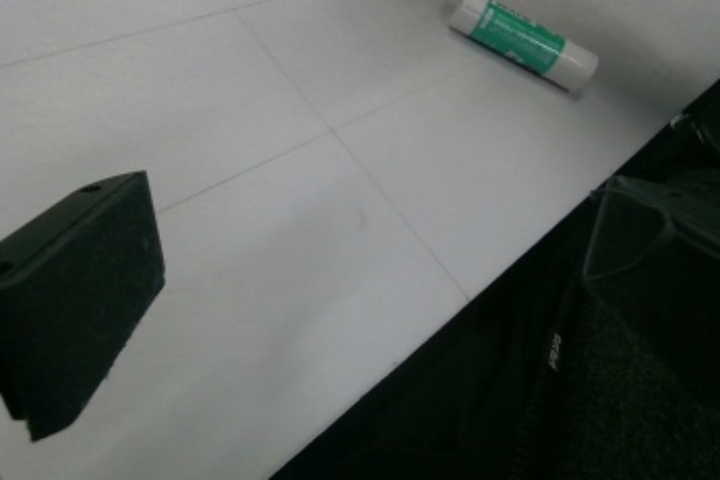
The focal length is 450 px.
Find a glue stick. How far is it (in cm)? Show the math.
Location: (545, 52)
Edge pixels: (459, 6), (591, 77)
Size in pixels = sqrt((591 - 459)^2 + (77 - 6)^2) = 150 px
True size ≈ 9.6 cm
Distance from the camera = focal length * true size / size in pixels = 450 * 9.6 / 150 = 28.8 cm
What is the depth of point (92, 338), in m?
0.071
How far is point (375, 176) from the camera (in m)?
0.223
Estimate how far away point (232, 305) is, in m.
0.173
